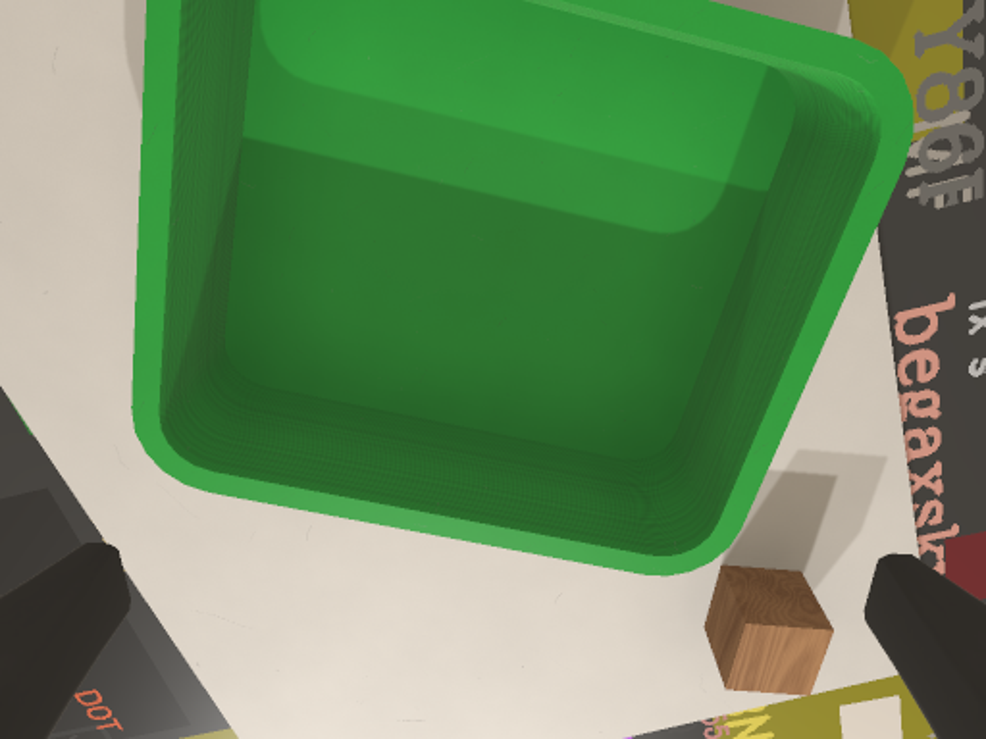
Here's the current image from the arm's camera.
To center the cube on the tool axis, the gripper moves 4.1 inches right and 5.9 inches down.
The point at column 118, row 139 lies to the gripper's left.
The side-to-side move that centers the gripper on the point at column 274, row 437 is 3.0 inches left.
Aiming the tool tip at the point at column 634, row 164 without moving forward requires 1.8 inches right and 0.8 inches up.
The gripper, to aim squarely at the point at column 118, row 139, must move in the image up.
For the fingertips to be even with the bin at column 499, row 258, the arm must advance 7.1 inches.
